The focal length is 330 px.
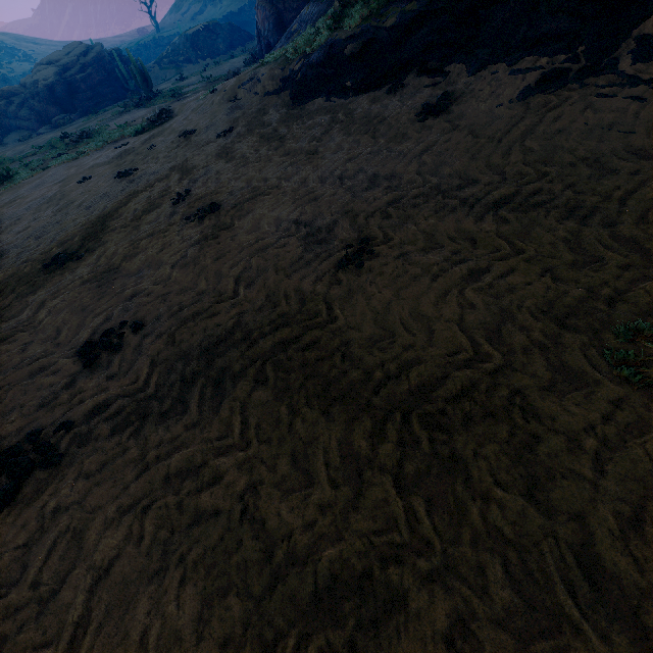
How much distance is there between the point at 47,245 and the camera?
7.21 metres

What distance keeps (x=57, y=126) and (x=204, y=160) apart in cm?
3189

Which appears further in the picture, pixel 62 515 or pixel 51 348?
pixel 51 348

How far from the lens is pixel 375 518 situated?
1.97 meters

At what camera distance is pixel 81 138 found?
17.2 meters

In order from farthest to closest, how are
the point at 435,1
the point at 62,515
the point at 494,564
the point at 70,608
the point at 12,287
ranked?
the point at 435,1 → the point at 12,287 → the point at 62,515 → the point at 70,608 → the point at 494,564

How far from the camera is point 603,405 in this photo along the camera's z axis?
6.81 ft

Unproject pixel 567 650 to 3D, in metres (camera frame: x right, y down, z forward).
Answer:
(1.06, 1.42, 1.43)

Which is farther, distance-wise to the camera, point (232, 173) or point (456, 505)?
point (232, 173)

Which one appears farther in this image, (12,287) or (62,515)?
(12,287)

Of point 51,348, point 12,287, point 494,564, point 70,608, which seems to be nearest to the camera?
point 494,564

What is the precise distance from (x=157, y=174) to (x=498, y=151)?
8346 millimetres

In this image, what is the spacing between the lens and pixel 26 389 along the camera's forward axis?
12.2ft

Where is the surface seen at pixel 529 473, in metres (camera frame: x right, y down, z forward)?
(1.20, 0.88, 1.94)

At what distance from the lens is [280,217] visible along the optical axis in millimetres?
5195

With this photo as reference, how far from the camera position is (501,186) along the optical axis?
160 inches

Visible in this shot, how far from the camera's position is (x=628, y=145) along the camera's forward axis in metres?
3.62

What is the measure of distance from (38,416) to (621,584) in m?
4.72

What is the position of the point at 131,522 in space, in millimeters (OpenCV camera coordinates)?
(-1371, 1378, 2291)

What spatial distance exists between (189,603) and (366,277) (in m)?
3.00

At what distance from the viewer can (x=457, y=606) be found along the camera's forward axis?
5.31 ft

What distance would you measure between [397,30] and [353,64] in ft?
4.08

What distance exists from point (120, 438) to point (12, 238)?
345 inches
